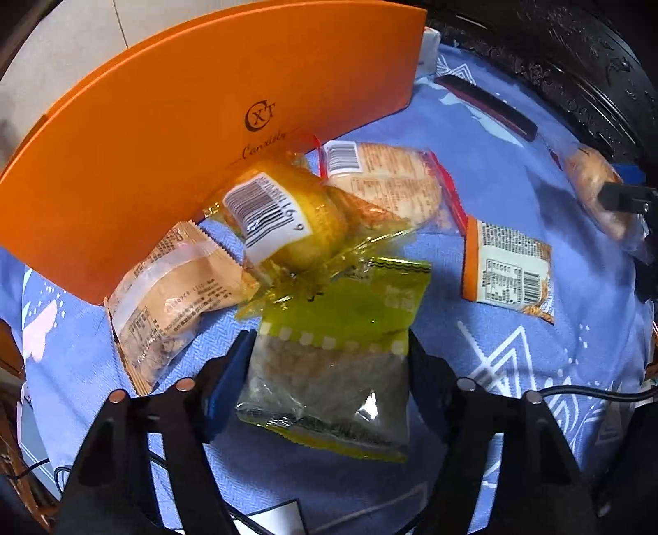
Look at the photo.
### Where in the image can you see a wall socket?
Not in the image.

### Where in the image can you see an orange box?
(184, 143)

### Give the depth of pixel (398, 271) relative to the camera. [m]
0.121 m.

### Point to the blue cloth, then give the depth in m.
(514, 185), 0.172 m

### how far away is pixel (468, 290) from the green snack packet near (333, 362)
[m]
0.088 m.

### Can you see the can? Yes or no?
No.

